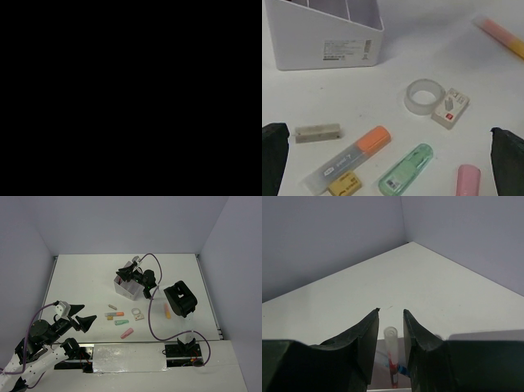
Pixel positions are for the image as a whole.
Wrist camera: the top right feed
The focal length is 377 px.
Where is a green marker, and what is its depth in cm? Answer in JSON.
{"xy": [407, 171], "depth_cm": 44.7}
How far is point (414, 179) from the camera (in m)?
0.452
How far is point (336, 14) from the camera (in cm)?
47.1
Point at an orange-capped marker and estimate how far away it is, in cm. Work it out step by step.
Position in the image: (353, 157)
Endpoints: (309, 189), (387, 131)
Apparent size = sqrt((387 - 309)^2 + (189 - 131)^2) = 97 px
Real size ≈ 11.7 cm
Distance from the camera = focal length * real size / apparent size = 377 * 11.7 / 97 = 45.5 cm
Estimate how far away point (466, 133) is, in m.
0.508
